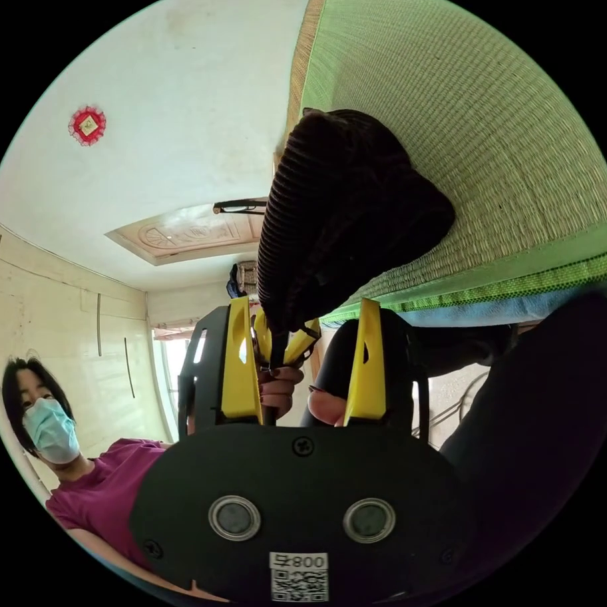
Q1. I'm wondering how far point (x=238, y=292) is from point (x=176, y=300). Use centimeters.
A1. About 208.0 centimeters, straight-line.

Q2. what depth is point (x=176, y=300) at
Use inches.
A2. Looks like 153.2 inches.

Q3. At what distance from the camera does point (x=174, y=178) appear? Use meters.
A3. Somewhere near 1.178 meters.

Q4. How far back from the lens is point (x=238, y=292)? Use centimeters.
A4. It's about 308.4 centimeters away.

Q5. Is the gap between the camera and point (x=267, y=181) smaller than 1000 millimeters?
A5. No.

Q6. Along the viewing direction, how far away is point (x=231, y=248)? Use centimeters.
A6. It's roughly 297.6 centimeters from the lens.

